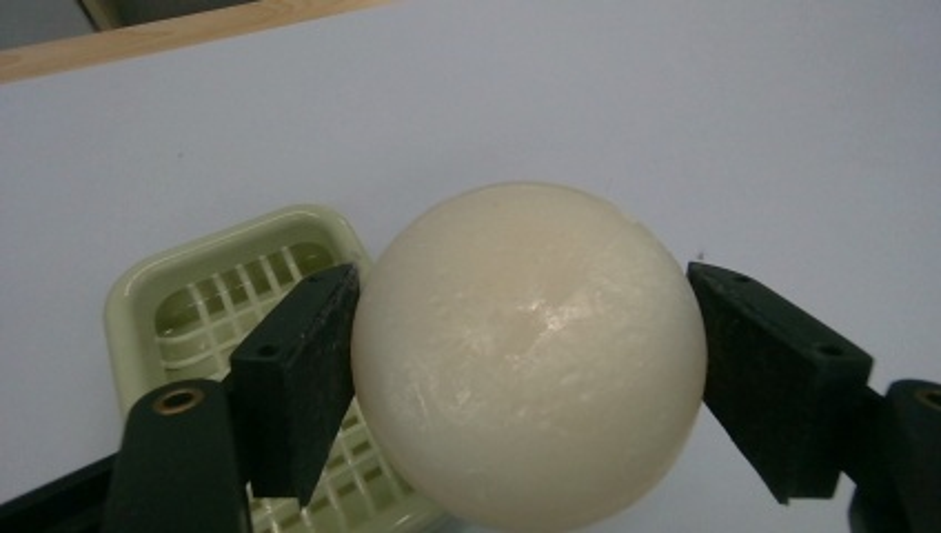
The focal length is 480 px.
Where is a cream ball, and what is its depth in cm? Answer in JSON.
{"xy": [531, 338], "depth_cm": 7.3}
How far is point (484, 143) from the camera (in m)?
0.253
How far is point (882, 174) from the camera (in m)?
0.262
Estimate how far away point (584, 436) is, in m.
0.069
